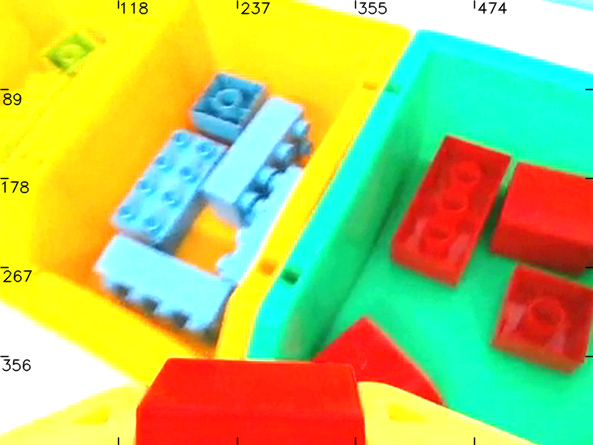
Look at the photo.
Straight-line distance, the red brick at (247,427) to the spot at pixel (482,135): 9 inches.
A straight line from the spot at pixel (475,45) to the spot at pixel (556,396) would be 6 inches long.
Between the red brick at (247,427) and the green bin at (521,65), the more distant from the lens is the green bin.
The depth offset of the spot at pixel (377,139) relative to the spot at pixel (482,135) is -2 inches.
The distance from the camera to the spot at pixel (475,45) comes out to 9 inches.
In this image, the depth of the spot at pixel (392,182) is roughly 10 inches.
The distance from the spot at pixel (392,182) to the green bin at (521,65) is 3 inches.
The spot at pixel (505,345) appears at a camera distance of 10 inches.
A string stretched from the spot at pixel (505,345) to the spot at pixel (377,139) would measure 4 inches.
